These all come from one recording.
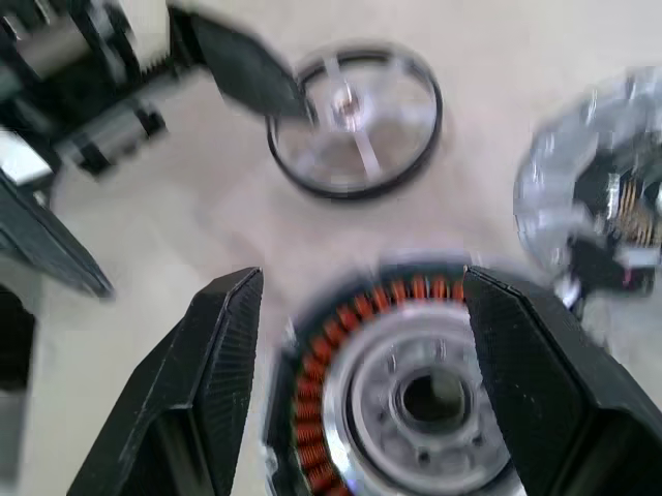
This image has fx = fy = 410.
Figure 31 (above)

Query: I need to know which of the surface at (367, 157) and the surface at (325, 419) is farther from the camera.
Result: surface at (367, 157)
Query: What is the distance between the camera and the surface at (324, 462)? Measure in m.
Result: 0.119
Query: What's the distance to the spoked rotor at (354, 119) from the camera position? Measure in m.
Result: 0.183
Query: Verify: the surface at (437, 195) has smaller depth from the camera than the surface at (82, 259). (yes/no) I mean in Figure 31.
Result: no
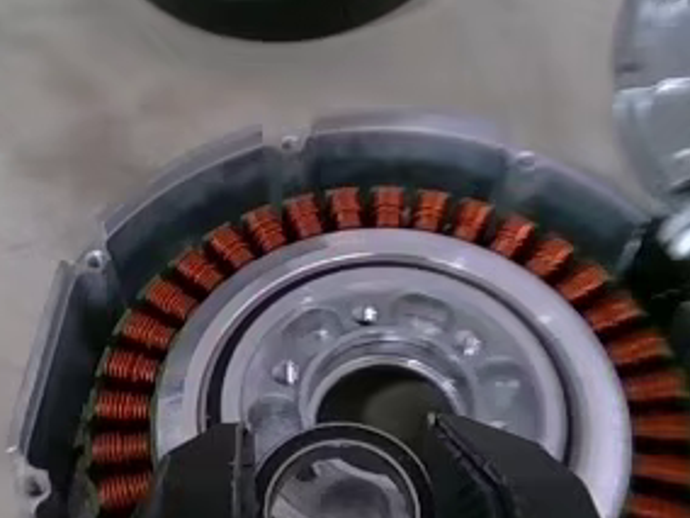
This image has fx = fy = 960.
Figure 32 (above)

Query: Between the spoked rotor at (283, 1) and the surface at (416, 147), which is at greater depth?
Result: spoked rotor at (283, 1)
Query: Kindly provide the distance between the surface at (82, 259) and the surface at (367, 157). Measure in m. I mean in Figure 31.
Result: 0.119
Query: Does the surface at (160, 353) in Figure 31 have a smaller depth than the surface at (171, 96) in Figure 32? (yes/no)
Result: yes
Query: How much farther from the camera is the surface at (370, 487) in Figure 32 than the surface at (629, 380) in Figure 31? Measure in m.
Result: 0.050
